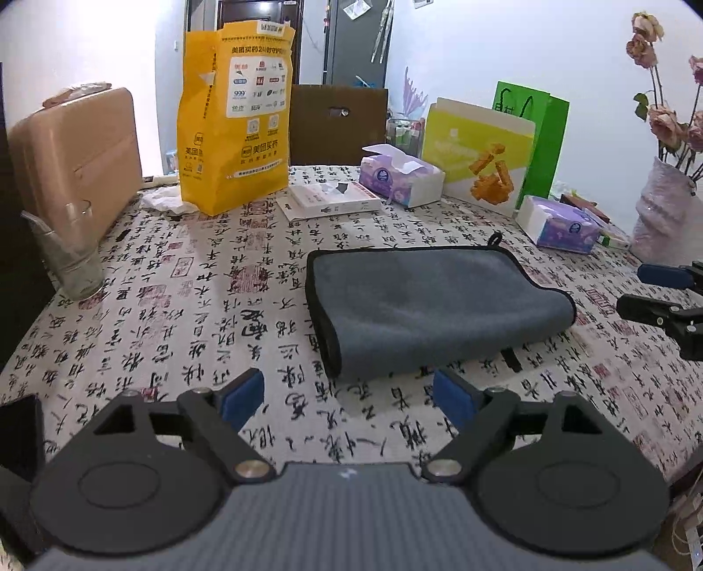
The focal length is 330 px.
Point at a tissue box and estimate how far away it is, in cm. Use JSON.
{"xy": [411, 181], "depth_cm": 52.2}
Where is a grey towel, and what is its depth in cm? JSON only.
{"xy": [399, 310], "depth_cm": 31.3}
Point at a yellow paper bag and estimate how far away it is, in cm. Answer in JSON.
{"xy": [237, 70], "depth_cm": 36.4}
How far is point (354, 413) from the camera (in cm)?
24.4
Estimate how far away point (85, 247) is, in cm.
29.8
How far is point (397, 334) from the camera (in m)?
0.271
